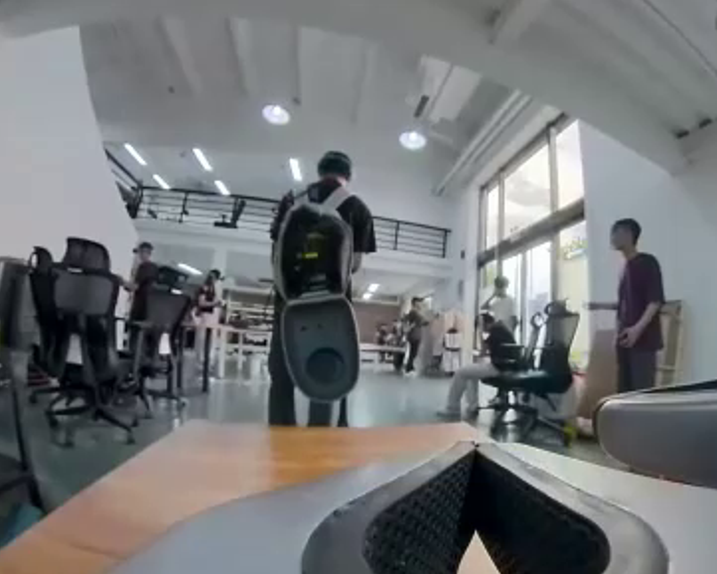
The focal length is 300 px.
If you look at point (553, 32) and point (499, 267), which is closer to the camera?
point (553, 32)

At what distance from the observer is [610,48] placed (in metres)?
1.12

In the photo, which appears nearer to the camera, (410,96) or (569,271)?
(569,271)

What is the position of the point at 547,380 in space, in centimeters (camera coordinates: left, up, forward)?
(-145.4, -76.5, 198.7)

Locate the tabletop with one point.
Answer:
(165, 489)

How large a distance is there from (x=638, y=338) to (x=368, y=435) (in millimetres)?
1837

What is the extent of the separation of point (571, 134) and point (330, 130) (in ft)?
17.05

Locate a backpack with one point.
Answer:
[316,283]

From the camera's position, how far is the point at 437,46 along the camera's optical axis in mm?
1392

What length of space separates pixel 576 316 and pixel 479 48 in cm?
212.2

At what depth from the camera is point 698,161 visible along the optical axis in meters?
1.33

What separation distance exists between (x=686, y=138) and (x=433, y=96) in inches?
170.94

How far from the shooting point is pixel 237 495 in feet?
1.81

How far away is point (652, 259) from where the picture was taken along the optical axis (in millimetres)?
1382

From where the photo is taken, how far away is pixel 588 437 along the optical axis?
5.953 feet

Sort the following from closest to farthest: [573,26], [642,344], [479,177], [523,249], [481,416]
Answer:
[573,26] → [642,344] → [481,416] → [523,249] → [479,177]

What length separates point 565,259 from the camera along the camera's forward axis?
343.6 centimetres

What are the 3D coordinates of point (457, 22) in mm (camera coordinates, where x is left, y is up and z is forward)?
(-427, 1501, 1325)

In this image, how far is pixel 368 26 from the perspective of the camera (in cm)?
137.5
